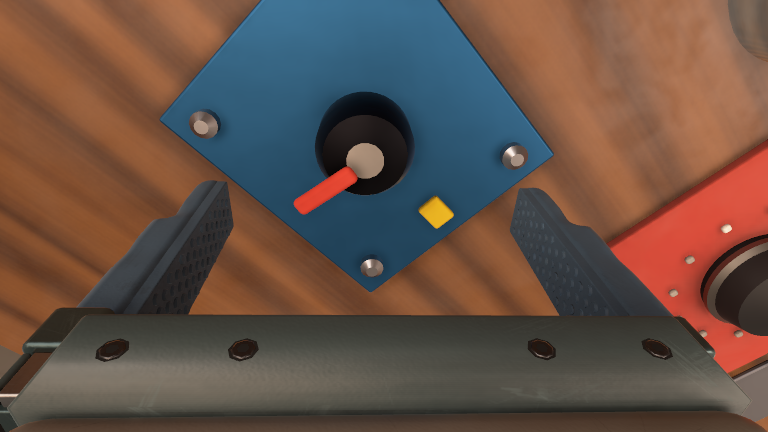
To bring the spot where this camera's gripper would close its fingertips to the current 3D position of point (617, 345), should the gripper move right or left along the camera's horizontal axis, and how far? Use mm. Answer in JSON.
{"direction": "right", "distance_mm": 45}

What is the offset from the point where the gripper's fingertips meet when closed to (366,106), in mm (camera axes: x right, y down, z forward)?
(-6, -54, 54)

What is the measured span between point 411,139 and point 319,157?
0.169 feet

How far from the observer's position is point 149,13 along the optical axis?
22.1 cm

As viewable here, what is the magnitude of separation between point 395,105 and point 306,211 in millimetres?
78

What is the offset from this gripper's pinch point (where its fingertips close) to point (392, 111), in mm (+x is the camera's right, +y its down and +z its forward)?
(8, -52, 58)

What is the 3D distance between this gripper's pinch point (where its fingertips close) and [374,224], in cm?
11.7

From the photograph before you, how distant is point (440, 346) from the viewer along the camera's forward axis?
71mm

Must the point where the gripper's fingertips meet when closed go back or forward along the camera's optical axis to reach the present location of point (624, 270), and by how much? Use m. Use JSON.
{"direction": "back", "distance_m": 0.048}

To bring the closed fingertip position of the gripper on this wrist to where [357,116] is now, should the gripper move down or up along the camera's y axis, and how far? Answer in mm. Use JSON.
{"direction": "up", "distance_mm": 47}

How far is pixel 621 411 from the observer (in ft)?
0.21

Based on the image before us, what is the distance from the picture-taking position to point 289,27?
219 millimetres

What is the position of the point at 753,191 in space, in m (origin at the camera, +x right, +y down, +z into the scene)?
(0.249, -0.017, 0.281)

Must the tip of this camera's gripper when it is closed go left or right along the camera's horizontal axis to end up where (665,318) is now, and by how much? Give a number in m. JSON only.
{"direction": "right", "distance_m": 0.058}

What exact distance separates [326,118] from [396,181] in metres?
0.05

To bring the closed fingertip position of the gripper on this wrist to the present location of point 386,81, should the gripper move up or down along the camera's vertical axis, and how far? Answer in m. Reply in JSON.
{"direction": "up", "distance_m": 0.072}

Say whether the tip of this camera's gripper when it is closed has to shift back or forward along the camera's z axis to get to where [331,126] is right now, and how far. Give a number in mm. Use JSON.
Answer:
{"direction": "forward", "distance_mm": 54}

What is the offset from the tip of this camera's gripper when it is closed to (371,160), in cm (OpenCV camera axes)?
(-0.3, -2.6, 5.6)

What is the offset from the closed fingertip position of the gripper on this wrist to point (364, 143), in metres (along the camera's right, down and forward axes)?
(-0.007, -0.034, 0.051)

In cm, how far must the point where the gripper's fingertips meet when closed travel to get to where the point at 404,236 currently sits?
12.5
